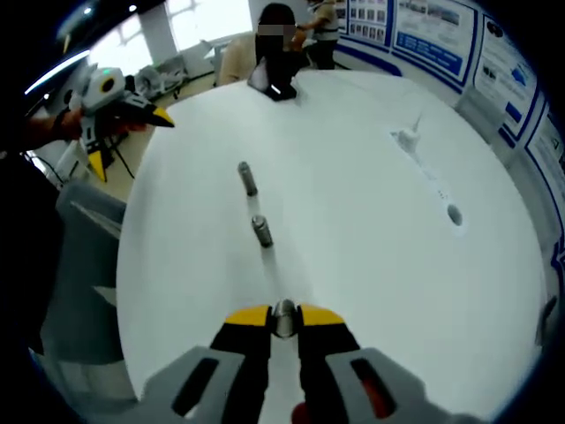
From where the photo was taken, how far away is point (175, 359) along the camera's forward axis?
15.2 centimetres

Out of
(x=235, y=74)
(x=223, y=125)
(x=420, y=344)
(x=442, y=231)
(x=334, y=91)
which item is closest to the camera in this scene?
(x=420, y=344)

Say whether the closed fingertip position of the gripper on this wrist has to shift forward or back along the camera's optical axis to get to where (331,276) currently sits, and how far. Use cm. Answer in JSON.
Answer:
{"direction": "forward", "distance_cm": 7.5}

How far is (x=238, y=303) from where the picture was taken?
7.52 inches

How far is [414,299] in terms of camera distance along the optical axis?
174 mm

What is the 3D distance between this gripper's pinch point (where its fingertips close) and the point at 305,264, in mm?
87

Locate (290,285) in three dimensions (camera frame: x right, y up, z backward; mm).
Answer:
(5, -75, -199)

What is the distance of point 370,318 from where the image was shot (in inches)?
6.77

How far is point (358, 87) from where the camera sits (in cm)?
46.0

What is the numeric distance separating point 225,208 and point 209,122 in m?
0.278

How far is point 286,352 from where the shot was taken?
6.38 inches

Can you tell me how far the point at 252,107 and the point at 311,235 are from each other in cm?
36.6

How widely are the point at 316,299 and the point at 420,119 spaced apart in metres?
0.542

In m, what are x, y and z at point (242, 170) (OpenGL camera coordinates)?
(-0.052, 0.059, -0.215)

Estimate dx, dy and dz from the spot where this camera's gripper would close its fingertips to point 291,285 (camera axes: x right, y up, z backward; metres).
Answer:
(0.003, -0.013, -0.073)

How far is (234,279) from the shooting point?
205 mm

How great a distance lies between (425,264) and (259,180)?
27.2 cm

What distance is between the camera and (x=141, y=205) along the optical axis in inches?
10.77

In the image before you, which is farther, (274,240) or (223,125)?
(223,125)

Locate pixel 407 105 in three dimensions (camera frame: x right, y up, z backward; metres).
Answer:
(0.385, 0.358, -0.409)

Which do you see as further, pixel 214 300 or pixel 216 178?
pixel 216 178

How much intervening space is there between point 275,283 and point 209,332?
0.331ft

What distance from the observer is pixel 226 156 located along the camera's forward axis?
1.017ft

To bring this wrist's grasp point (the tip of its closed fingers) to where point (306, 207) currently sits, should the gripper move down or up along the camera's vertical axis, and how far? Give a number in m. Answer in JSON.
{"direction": "up", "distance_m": 0.078}

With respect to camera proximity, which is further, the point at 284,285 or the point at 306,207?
the point at 306,207

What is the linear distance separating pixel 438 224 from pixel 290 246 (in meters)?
0.235

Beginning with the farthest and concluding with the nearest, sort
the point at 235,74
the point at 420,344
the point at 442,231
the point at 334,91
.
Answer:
the point at 235,74 > the point at 334,91 > the point at 442,231 > the point at 420,344
